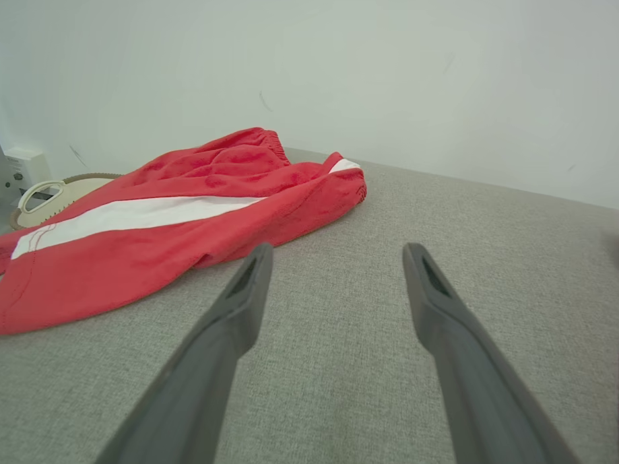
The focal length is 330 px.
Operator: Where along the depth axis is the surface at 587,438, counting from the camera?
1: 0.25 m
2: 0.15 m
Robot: 2: 0.15 m
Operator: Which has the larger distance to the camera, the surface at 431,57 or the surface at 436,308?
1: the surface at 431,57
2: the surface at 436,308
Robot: 1: the surface at 431,57
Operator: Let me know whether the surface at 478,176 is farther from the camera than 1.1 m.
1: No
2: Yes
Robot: 1: No
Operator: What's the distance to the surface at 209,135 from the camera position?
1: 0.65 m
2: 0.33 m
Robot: 1: 0.65 m
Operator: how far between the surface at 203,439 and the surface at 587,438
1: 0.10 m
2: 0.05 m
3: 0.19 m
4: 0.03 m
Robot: 3: 0.19 m
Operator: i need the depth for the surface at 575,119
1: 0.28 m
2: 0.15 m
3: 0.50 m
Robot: 3: 0.50 m
